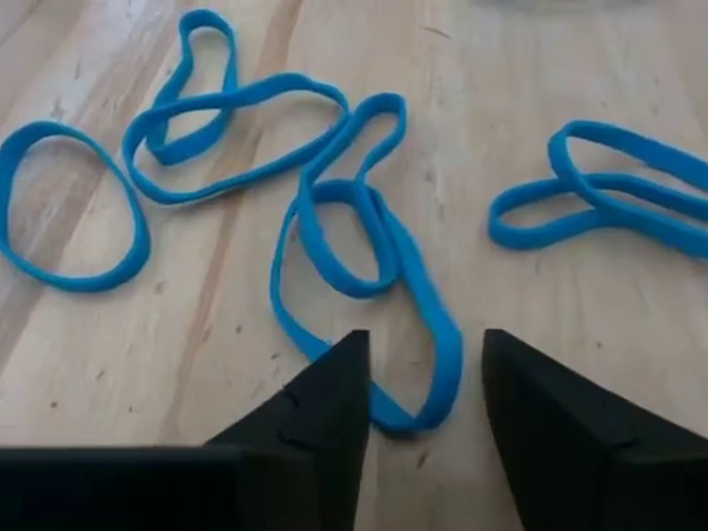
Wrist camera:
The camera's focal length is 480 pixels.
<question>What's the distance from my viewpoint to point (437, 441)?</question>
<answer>0.103 meters</answer>
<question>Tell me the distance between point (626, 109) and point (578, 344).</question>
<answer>0.088 meters</answer>
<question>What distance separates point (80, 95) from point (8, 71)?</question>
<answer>0.037 meters</answer>
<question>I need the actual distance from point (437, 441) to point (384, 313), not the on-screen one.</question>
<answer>0.033 meters</answer>
